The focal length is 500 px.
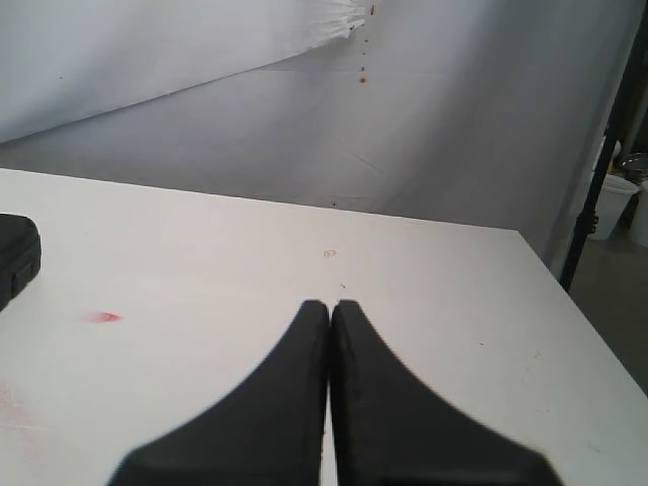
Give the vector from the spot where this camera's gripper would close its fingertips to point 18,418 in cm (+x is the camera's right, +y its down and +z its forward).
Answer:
(-20.7, 9.9, 22.1)

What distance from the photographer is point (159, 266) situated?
531 mm

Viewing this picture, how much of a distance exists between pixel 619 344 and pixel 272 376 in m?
2.029

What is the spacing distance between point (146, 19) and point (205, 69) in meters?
0.123

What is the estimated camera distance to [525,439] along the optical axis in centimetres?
38.6

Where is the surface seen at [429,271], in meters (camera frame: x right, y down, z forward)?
(0.128, 0.058, 0.599)

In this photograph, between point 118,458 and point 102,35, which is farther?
point 102,35

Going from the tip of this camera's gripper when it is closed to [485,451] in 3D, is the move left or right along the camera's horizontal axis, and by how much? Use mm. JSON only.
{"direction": "right", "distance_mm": 17}

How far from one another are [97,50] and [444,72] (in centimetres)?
62.3

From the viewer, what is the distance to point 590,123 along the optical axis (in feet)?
3.150

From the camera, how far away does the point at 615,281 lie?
220.0cm

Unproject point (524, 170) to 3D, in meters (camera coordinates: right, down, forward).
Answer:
(0.404, -0.105, 1.004)

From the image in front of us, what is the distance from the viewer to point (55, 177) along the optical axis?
2.269 feet

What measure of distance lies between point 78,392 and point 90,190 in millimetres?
370

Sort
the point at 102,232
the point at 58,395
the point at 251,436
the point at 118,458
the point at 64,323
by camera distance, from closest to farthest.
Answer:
1. the point at 251,436
2. the point at 118,458
3. the point at 58,395
4. the point at 64,323
5. the point at 102,232

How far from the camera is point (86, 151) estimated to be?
0.976m

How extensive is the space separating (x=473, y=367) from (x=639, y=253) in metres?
2.509

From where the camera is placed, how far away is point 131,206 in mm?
645

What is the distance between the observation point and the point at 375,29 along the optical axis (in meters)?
0.889

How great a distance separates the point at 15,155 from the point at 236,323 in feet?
2.498

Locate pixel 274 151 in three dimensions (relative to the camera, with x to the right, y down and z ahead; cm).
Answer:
(-9.4, -14.2, 98.3)

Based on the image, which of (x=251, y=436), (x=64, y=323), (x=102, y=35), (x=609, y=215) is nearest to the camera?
(x=251, y=436)

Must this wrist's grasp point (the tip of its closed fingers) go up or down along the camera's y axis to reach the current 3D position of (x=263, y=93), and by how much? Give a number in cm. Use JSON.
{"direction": "up", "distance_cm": 27.6}

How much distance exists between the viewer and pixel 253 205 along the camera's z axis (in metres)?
0.700

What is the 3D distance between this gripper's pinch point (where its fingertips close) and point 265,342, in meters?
0.338

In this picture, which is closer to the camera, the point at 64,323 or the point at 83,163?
the point at 64,323

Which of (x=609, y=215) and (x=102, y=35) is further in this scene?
(x=609, y=215)
